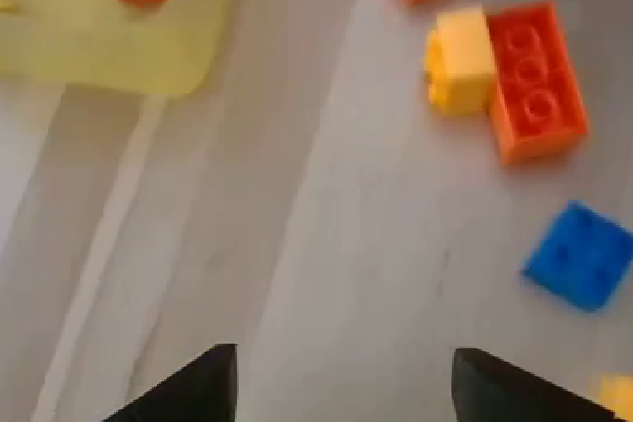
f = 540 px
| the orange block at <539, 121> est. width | 0.031 m. |
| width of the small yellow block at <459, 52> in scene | 0.030 m. |
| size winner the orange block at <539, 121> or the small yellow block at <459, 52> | The orange block. |
